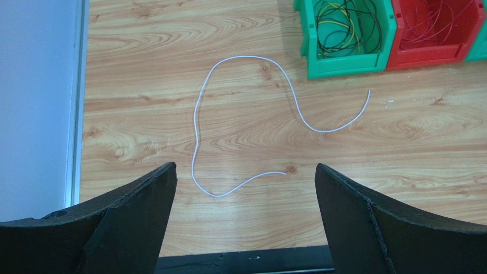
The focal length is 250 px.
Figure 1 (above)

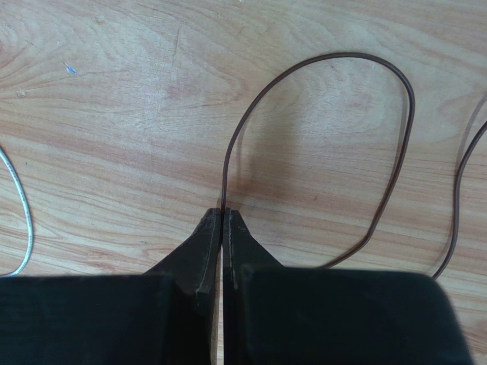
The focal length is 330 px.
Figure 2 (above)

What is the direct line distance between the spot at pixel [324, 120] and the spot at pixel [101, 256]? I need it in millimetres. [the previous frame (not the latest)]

375 mm.

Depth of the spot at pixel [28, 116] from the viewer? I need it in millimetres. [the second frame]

142 mm.

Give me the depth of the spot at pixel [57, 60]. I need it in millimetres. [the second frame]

131 mm.

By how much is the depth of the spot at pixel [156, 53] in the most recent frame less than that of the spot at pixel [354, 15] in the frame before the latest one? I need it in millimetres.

298 mm.

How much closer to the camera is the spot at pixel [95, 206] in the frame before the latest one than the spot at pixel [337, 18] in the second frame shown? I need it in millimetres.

41 mm.

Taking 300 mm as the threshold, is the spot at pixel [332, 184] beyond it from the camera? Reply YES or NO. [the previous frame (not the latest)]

NO.

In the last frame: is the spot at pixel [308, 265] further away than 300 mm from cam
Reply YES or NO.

NO.

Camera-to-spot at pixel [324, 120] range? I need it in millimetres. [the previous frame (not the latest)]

400 mm.

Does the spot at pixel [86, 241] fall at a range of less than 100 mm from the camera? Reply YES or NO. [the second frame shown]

NO.

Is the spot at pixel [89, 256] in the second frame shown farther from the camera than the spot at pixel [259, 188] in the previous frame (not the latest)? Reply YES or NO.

NO.

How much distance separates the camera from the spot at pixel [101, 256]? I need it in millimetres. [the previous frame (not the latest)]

72 mm.

